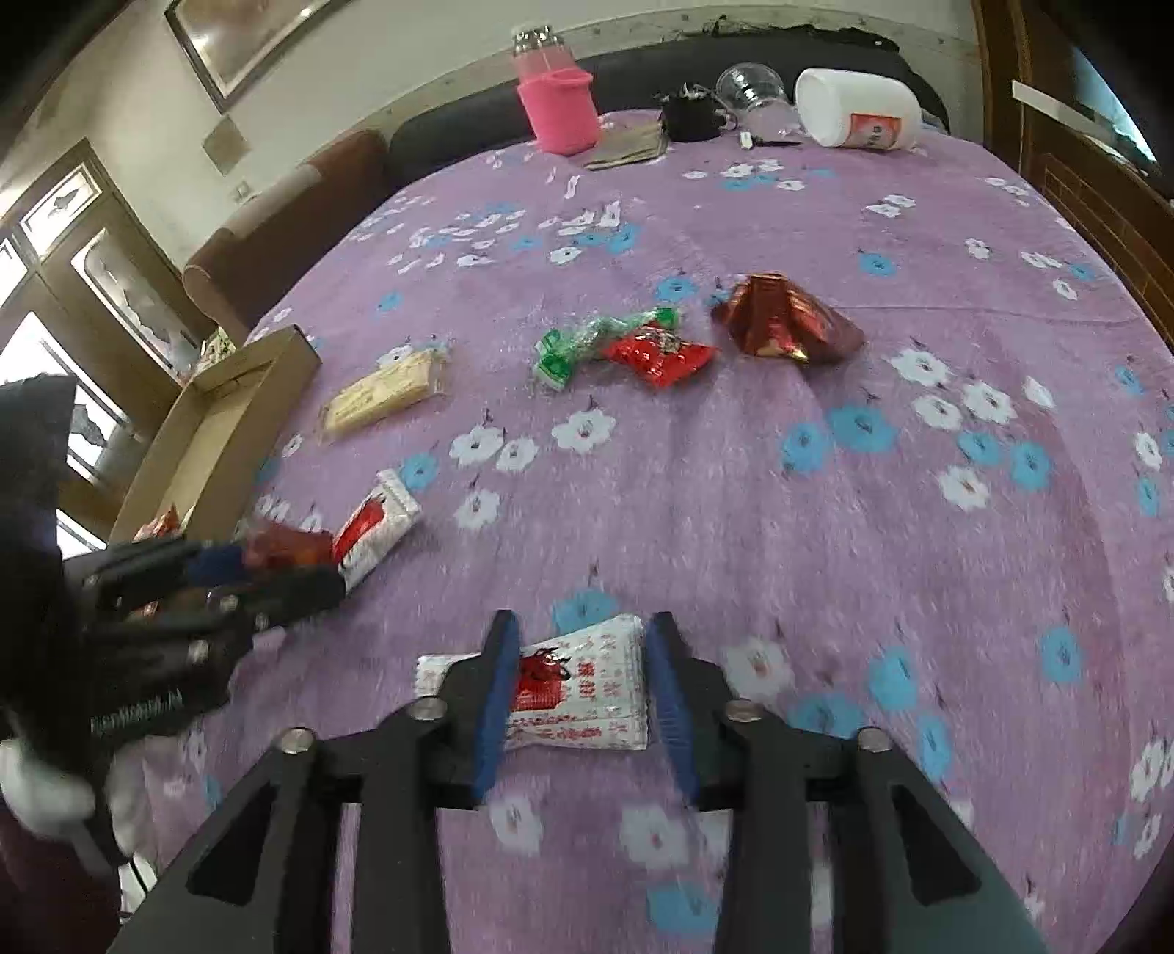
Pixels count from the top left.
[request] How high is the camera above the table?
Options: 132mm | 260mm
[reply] 132mm
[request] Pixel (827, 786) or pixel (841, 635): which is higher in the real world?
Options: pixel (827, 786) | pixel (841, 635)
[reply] pixel (827, 786)
